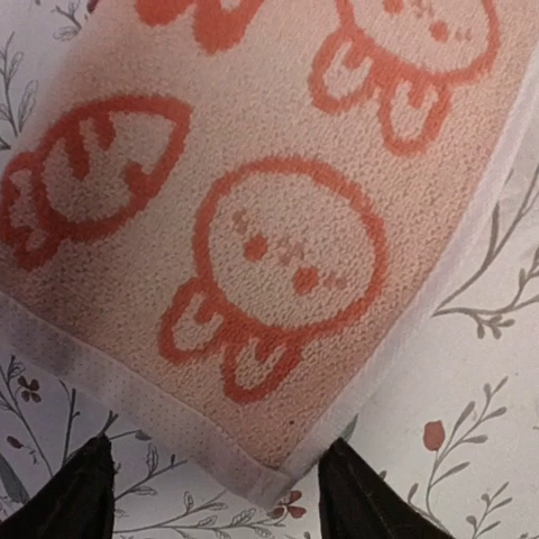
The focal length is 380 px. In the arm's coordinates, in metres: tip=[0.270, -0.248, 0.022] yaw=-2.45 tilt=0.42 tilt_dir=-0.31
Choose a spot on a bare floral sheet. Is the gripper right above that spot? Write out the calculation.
Bare floral sheet: pixel (469, 427)
Spot straight below the gripper: (225, 438)
Gap right in the image ≈ 0.076 m
Gap up in the image ≈ 0.001 m
Image right, in the arm's axes = (cos(yaw), sin(yaw)) = (cos(-2.45), sin(-2.45)) = (-0.770, -0.638)
Image up, in the arm's axes = (-sin(yaw), cos(yaw)) = (0.638, -0.770)
Move = gap right × image right + gap up × image up = 0.076 × (-0.770, -0.638) + 0.001 × (0.638, -0.770) = (-0.058, -0.049) m
Goal = tip + move = (0.270, -0.248) + (-0.058, -0.049) = (0.212, -0.297) m
Distance to move = √((-0.058)² + (-0.049)²) = 0.076 m
Lined up (within 0.02 m)? 0.076 ≥ 0.02, so no
